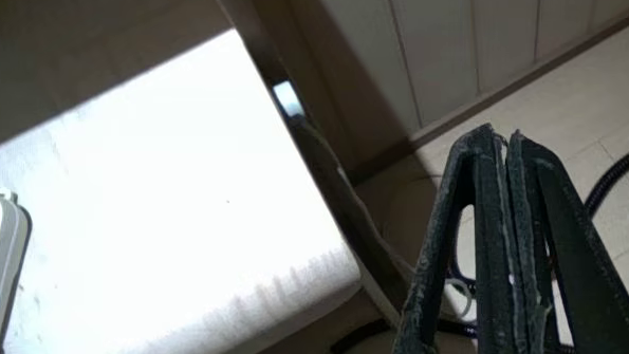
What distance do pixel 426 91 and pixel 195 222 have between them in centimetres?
73.9

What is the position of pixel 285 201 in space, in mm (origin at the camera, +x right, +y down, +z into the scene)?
(-17, 17, 479)

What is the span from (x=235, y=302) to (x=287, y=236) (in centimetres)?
5.5

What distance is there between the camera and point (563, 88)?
1.380m

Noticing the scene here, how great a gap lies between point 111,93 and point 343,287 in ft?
0.785

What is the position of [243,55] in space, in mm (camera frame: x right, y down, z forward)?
(-51, -92, 540)

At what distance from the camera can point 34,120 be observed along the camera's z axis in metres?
0.574

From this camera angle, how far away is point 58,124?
1.854 feet

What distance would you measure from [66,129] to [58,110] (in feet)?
0.066

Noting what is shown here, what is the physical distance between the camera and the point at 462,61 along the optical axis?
1.127 meters

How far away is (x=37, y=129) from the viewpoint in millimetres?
569

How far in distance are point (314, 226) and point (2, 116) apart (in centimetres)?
27.7

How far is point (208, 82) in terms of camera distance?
21.17 inches

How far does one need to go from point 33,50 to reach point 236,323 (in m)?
0.296

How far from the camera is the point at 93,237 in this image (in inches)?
20.28

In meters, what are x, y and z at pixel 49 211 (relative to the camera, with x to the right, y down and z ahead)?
(-0.186, 0.025, 0.535)

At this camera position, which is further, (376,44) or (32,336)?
(376,44)

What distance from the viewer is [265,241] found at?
474 mm

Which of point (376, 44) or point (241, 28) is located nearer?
point (241, 28)

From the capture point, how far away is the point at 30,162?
0.558 meters
